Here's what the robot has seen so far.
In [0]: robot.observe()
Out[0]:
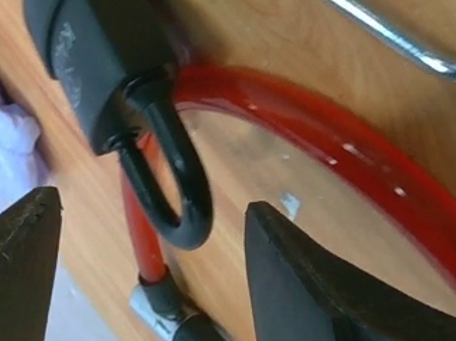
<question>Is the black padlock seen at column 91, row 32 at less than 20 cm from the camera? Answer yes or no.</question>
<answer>Yes.</answer>
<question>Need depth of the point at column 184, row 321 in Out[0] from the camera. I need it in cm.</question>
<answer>About 31.7 cm.</answer>
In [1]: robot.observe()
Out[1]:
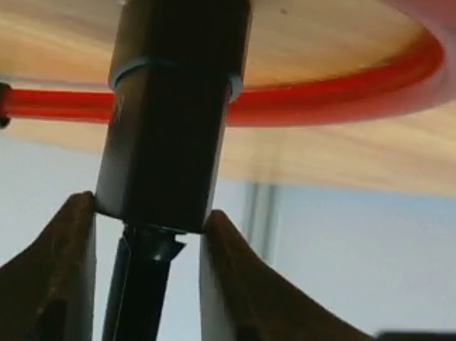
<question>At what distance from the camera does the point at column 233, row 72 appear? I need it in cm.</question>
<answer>About 12.3 cm.</answer>
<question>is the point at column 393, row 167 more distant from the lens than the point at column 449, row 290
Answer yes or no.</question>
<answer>No.</answer>
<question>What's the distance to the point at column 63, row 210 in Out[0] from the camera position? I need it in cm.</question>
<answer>About 45.9 cm.</answer>
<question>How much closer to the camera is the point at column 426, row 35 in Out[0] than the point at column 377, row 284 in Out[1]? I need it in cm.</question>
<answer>53.7 cm.</answer>
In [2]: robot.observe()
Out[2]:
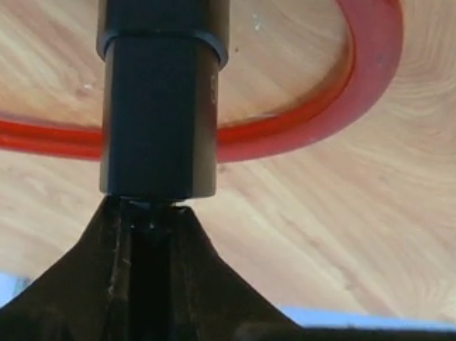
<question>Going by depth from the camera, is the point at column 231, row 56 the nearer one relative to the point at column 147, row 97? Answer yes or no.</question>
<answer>No.</answer>
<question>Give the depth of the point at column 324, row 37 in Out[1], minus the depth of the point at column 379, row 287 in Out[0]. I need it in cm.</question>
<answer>4.7 cm.</answer>
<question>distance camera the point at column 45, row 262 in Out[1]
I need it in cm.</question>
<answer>About 9.5 cm.</answer>
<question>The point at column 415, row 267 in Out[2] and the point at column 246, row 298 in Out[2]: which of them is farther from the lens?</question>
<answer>The point at column 415, row 267 in Out[2].</answer>
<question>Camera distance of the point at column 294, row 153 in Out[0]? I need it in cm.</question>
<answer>About 16.9 cm.</answer>
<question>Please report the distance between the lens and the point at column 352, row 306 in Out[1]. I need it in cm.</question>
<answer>About 67.0 cm.</answer>
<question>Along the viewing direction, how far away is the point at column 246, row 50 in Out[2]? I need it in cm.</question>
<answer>About 17.7 cm.</answer>
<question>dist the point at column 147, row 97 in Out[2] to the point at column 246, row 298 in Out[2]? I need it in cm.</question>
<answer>About 5.2 cm.</answer>
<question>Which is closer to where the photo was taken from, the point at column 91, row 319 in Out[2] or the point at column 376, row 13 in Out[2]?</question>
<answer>The point at column 91, row 319 in Out[2].</answer>
